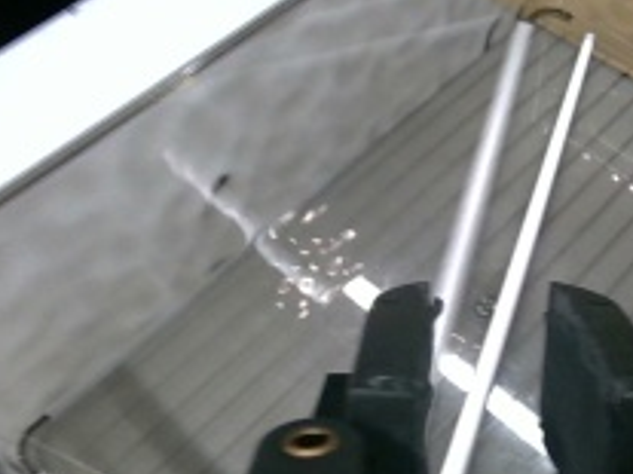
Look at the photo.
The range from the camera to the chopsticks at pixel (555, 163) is 22.8 centimeters.
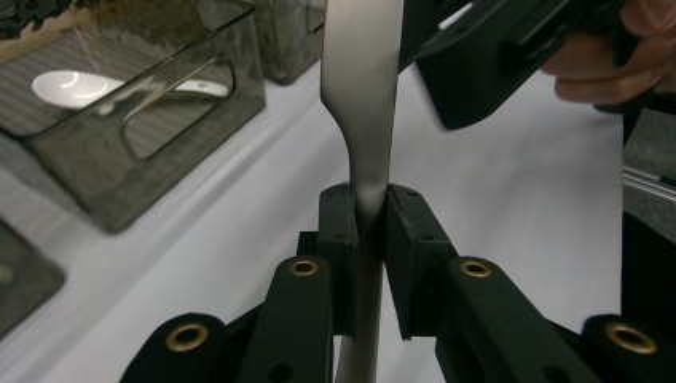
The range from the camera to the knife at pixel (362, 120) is 9.6 centimeters.
